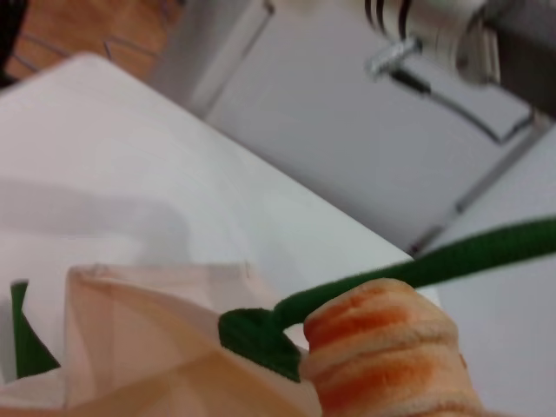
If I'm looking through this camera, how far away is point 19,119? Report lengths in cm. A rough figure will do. Roughly 45cm
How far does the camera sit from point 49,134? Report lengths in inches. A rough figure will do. Roughly 18in
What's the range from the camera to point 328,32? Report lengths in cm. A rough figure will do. Roughly 67cm
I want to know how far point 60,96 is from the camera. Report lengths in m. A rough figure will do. Roughly 0.51m
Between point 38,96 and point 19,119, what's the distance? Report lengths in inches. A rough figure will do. Roughly 2in
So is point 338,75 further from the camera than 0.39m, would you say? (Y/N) Y
